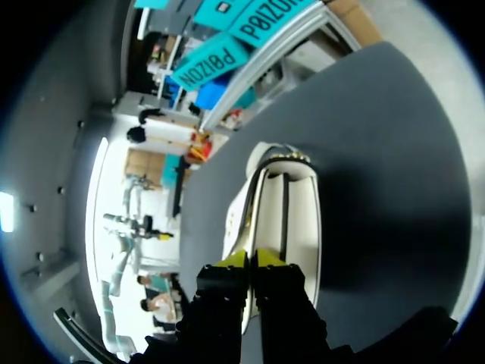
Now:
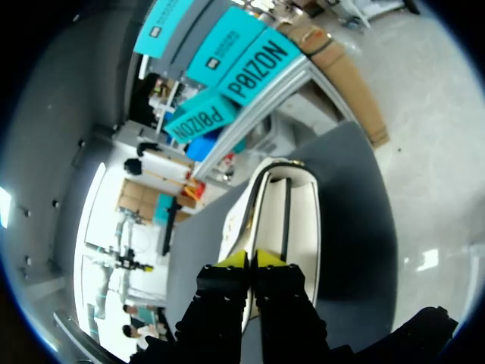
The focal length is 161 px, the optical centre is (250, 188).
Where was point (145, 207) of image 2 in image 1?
[152, 172]
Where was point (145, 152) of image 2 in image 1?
[147, 119]
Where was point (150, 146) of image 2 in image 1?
[152, 112]
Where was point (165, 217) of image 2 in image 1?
[174, 177]
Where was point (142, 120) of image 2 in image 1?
[142, 88]
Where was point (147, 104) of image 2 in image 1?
[145, 71]
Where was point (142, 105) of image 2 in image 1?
[141, 73]
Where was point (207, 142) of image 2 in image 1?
[217, 88]
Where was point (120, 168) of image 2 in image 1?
[123, 139]
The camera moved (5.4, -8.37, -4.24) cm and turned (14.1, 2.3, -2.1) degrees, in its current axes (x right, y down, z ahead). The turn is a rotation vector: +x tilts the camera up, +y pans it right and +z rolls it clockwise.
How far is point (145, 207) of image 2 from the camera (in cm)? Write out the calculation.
Match in image 1: (152, 172)
Lens distortion: too large to triangulate
Depth ≈ 294.0 cm
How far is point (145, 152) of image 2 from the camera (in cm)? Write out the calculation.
Match in image 1: (147, 119)
Lens distortion: too large to triangulate
Depth ≈ 308.1 cm
